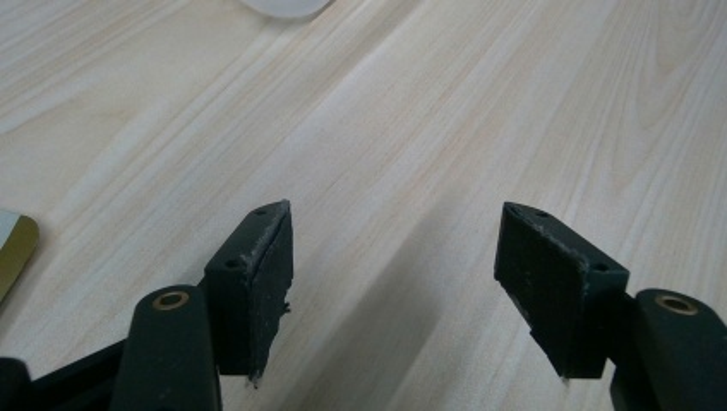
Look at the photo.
What's the z-distance of the spot at pixel (681, 204) from the camera, in inches? Format: JSON -> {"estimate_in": 6.2}
how far is the spot at pixel (592, 214) from the green pouch located at (12, 249) in real life
(Unit: inches) Format: JSON -> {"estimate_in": 7.9}
How far off is the spot at pixel (134, 206) from whoever took this picture, in inches? Format: JSON -> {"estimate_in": 4.9}
